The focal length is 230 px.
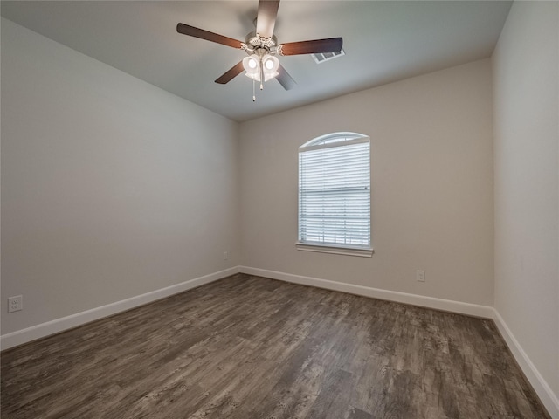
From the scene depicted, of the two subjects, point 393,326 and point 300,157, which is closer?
point 393,326

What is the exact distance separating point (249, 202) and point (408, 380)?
3.29 meters

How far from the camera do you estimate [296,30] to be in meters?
2.07

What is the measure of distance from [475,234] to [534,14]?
6.23ft

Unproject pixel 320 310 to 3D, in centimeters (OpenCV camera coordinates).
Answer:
(49, 119, 272)

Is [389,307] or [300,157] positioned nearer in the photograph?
[389,307]

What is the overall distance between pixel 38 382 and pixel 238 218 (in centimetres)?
306

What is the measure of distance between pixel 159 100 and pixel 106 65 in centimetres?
62

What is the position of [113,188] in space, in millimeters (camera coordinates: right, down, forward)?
(-1909, -235, 2639)

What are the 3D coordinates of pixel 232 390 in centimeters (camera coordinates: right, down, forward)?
(-31, 119, 151)

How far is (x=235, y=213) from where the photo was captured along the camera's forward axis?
14.0 ft

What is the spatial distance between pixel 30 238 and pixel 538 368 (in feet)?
13.2

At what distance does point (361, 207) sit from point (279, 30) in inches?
88.5

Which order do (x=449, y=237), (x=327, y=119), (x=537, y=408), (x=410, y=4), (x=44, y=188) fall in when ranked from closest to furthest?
1. (x=537, y=408)
2. (x=410, y=4)
3. (x=44, y=188)
4. (x=449, y=237)
5. (x=327, y=119)

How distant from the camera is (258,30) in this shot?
1.74m

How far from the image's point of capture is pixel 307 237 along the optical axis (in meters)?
3.70

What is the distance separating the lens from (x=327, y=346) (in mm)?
2002

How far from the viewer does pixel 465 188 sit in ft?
8.35

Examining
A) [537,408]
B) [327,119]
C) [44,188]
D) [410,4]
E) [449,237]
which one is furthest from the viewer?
[327,119]

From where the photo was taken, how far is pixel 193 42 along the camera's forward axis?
222 centimetres

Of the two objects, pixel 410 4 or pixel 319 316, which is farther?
pixel 319 316

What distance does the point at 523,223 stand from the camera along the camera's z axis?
168 centimetres

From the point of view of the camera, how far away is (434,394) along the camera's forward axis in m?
1.46
